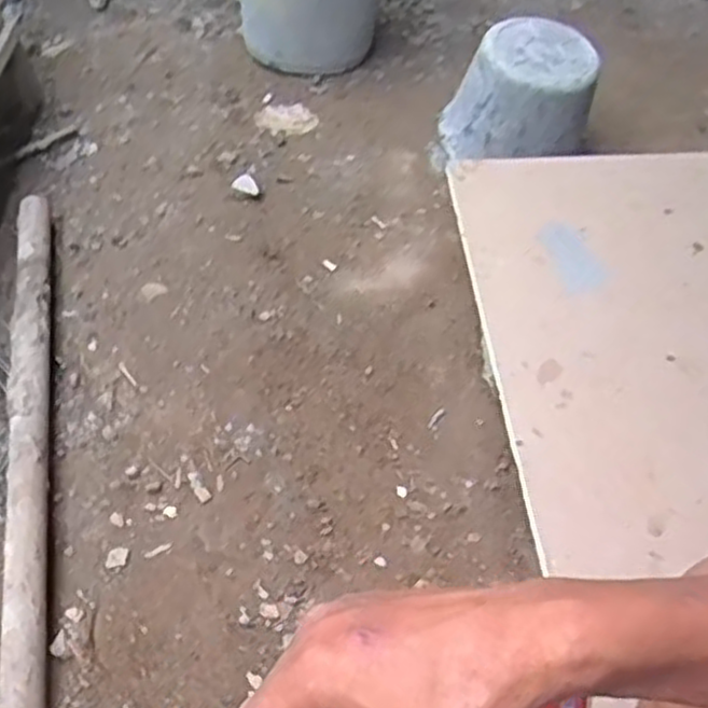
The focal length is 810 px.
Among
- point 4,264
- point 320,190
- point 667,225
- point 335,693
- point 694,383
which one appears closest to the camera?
point 335,693

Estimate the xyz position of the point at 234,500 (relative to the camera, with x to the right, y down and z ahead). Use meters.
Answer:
(-0.151, 0.185, 0.995)

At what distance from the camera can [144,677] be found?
2.772 feet

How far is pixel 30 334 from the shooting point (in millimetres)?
1092

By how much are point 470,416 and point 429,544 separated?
0.210 metres

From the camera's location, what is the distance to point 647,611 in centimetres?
31.2

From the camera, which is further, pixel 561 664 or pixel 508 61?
pixel 508 61

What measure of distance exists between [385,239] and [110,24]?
2.675ft

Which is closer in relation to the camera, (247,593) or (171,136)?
(247,593)

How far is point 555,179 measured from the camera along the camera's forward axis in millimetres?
1047

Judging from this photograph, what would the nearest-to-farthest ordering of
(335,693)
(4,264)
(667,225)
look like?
(335,693)
(667,225)
(4,264)

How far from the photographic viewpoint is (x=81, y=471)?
1013 millimetres

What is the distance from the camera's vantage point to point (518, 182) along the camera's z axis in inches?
40.58

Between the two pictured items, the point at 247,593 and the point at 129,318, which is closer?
the point at 247,593

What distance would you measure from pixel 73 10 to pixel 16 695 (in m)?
1.417

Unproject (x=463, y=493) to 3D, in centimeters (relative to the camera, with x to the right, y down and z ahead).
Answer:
(13.7, 17.6, 101.8)

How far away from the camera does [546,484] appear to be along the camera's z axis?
77.6 cm

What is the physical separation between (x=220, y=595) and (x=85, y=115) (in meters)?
0.964

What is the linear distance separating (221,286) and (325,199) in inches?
9.81

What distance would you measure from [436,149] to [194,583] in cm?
88.0

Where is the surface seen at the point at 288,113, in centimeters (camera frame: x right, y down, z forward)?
(-12.2, -42.3, 151.1)

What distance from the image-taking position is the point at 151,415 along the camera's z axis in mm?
1080

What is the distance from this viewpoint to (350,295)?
1.231 metres
